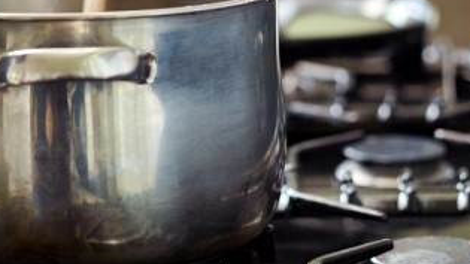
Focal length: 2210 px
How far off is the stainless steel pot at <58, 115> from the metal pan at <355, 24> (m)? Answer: 0.68
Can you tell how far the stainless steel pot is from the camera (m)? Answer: 1.27
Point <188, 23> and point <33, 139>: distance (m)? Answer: 0.11
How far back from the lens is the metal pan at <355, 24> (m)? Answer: 1.92
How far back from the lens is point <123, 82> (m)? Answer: 1.28
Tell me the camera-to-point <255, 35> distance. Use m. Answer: 1.33
